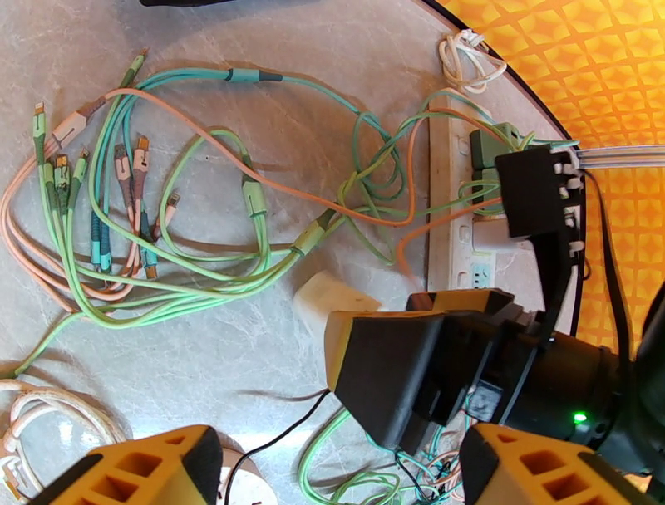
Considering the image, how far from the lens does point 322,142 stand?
255 mm

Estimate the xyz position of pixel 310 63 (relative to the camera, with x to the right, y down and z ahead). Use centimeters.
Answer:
(-2.0, -16.2, 24.4)

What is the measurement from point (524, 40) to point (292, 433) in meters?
0.56

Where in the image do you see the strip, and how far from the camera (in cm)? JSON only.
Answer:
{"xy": [453, 198], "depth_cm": 29.5}

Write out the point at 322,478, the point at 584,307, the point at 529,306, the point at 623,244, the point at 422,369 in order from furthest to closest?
1. the point at 584,307
2. the point at 623,244
3. the point at 529,306
4. the point at 322,478
5. the point at 422,369

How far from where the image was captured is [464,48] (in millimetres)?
348

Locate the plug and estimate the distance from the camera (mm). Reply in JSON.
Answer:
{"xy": [330, 296], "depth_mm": 227}

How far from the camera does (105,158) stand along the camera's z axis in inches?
6.69

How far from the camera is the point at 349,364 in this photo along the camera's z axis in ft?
0.47

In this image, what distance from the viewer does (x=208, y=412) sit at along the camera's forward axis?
218 mm

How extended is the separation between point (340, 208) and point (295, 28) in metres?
0.16

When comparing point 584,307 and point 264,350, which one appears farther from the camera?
point 584,307

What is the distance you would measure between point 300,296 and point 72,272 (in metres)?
0.15

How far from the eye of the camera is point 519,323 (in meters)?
0.13

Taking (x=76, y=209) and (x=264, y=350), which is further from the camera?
(x=264, y=350)

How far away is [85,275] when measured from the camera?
168 mm

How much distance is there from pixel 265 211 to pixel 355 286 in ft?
0.32

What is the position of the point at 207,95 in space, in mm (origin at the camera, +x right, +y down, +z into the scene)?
(-87, -116, 204)

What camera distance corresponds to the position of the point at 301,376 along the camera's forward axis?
25.7cm
